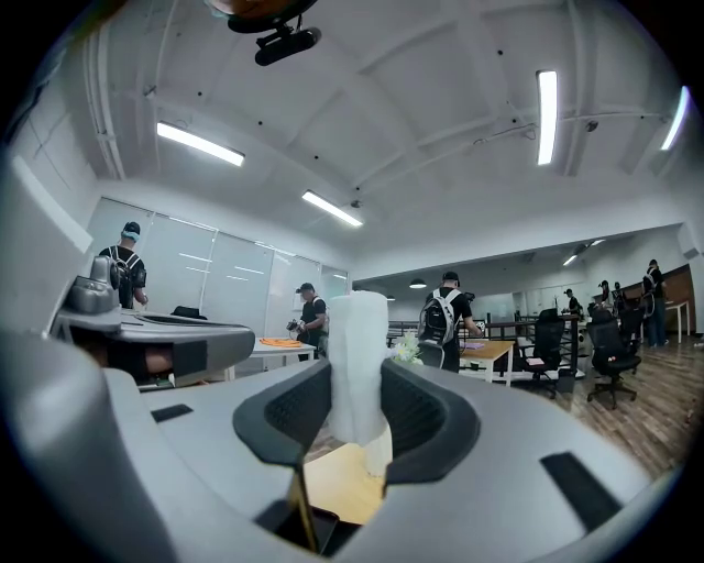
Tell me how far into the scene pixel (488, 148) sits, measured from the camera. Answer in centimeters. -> 192.8 centimeters
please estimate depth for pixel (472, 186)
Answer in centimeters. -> 284.7 centimeters
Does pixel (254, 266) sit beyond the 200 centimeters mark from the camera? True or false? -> True
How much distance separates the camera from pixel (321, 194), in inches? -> 129.6 inches
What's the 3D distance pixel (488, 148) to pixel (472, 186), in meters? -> 0.971 meters
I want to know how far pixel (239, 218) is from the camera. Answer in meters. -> 2.683 meters
